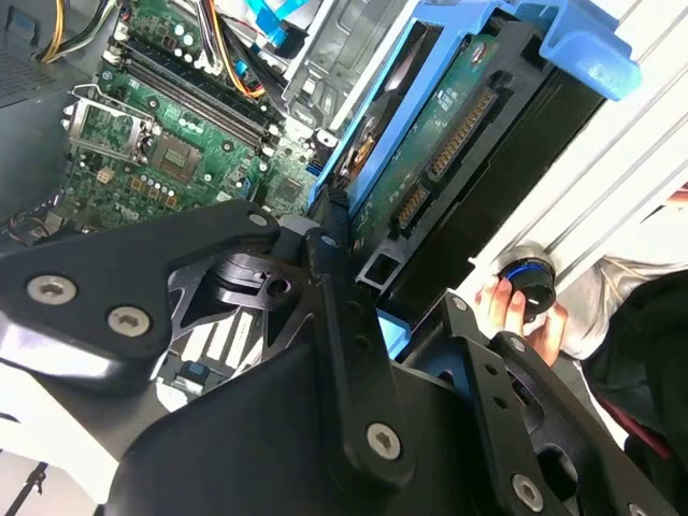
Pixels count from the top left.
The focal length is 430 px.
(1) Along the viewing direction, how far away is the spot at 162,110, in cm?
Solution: 39.1 centimetres
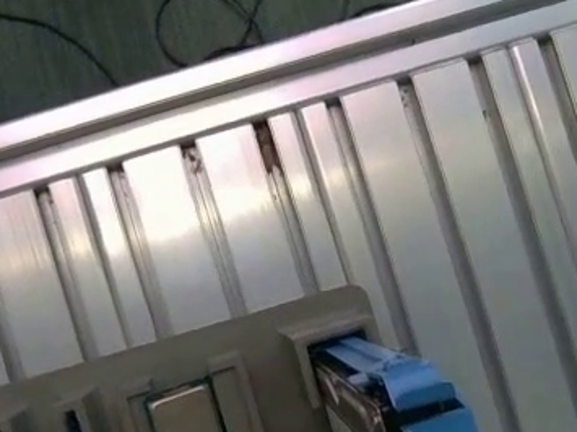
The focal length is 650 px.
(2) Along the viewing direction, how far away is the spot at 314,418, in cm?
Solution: 32.0 centimetres
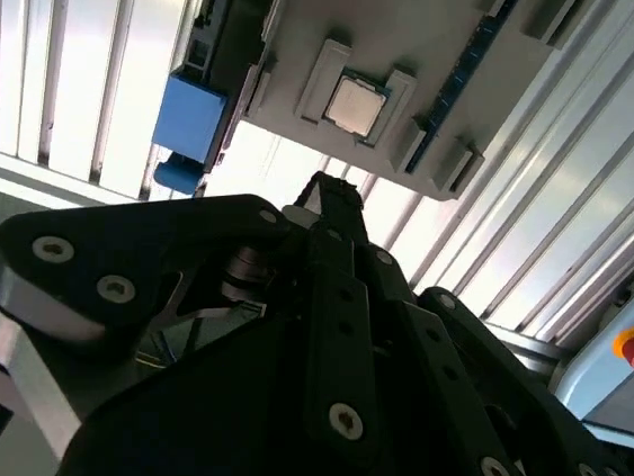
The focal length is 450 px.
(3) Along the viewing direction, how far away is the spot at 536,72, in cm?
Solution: 29.6 centimetres
